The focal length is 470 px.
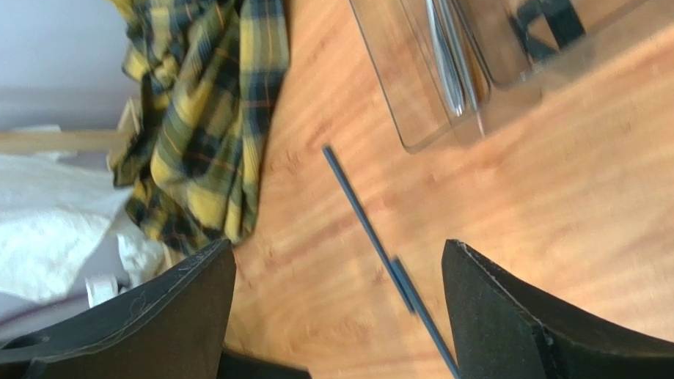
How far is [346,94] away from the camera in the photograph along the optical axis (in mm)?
464

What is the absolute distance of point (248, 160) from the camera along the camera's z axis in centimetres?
57.9

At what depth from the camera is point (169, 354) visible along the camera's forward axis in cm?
9.3

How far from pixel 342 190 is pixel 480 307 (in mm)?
374

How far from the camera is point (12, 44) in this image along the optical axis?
2.342 feet

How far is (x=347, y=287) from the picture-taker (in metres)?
0.483

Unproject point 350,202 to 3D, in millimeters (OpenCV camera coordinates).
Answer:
(14, 13, 463)

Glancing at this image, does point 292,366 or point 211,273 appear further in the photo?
point 292,366

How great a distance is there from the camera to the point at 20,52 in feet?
2.411

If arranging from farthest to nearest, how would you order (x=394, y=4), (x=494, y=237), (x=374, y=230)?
1. (x=374, y=230)
2. (x=394, y=4)
3. (x=494, y=237)

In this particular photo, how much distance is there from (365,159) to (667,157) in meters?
0.245

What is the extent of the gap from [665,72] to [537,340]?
24.9cm

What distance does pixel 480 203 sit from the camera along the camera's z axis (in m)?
0.354

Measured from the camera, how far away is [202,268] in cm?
11.6

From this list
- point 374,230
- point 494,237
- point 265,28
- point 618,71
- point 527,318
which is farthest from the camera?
point 265,28

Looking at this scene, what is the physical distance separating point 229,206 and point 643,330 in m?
0.474

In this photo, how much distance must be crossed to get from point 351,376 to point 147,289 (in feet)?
1.407

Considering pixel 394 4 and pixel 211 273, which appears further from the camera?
pixel 394 4

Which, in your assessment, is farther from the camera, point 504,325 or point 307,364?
point 307,364

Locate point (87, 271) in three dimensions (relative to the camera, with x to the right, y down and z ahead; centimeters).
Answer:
(-47.0, 15.5, 88.5)

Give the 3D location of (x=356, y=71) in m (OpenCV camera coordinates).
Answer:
(0.019, -0.112, 0.450)

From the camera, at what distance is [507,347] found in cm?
8.9

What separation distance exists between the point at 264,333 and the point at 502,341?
0.574 meters
